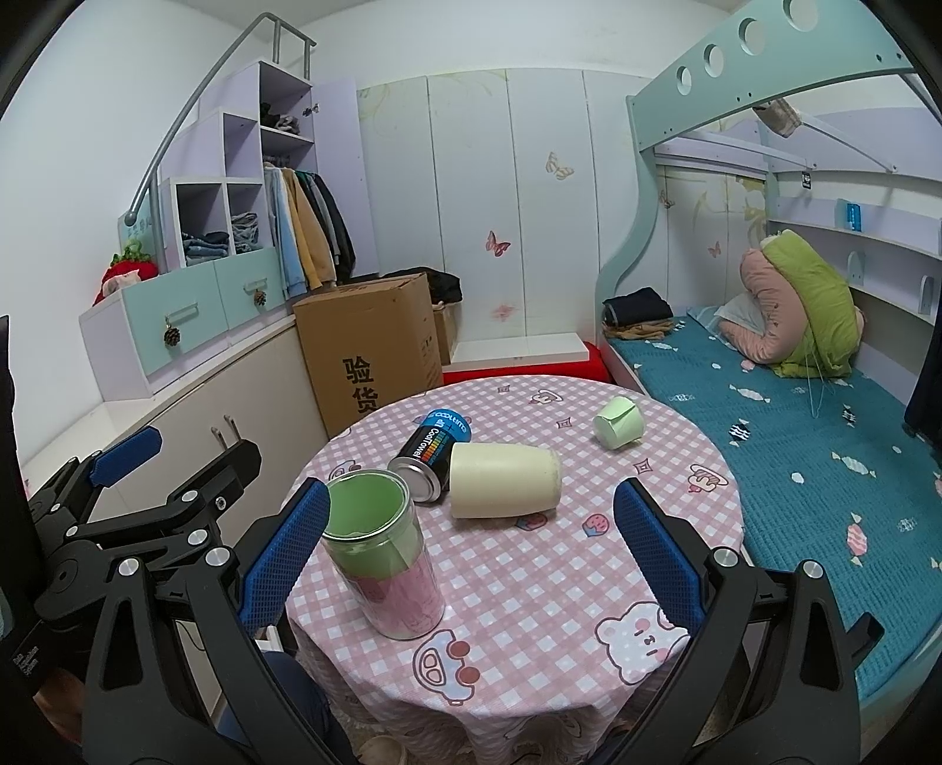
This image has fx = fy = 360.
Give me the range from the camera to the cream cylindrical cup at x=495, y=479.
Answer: About 32.8 centimeters.
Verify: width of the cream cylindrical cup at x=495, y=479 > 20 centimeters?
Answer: no
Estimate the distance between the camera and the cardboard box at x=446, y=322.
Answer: 165.6 centimeters from the camera.
